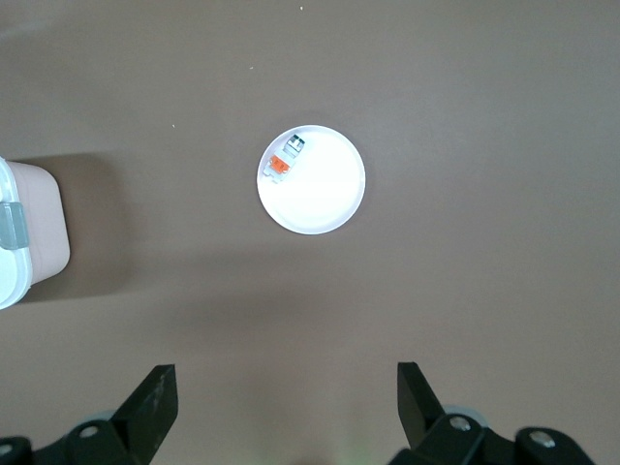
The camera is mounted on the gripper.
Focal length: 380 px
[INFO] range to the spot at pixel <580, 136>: 639 millimetres.
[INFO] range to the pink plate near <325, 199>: 656 millimetres.
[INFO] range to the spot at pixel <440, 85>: 634 millimetres.
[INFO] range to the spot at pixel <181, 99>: 646 millimetres.
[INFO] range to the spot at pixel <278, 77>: 638 millimetres.
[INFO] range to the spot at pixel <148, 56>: 638 millimetres.
